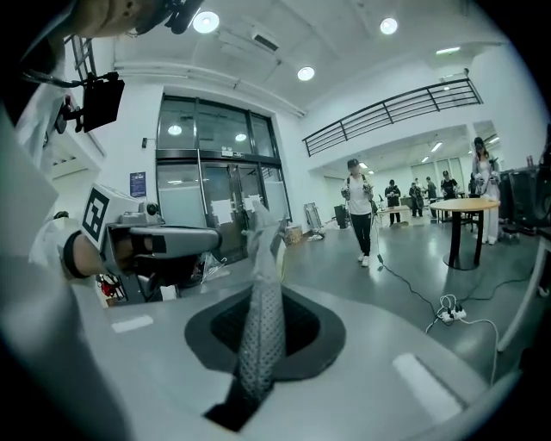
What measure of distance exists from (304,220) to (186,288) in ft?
12.543

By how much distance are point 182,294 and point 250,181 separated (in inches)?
119.00

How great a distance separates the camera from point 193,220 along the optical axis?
2529 mm

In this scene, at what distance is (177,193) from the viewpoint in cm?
234.5

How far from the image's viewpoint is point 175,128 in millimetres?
2332

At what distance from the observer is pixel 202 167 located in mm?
2658

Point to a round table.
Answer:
(465, 207)

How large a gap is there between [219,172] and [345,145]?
391.9 cm

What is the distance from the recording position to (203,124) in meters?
2.767

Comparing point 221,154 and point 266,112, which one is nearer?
point 221,154

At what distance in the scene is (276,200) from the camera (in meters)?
4.070

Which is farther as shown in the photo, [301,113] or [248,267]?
[301,113]

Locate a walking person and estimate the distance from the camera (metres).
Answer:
(360, 211), 1.729 metres

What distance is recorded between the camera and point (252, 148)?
12.008 ft

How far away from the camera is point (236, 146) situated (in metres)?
3.386

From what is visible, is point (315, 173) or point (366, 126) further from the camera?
point (315, 173)

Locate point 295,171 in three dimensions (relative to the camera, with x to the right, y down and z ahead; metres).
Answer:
(0.764, -1.550, 4.319)

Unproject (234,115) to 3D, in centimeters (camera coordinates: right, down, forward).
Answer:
(-121.3, -314.3, 336.7)

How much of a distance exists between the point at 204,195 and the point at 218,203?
372 mm
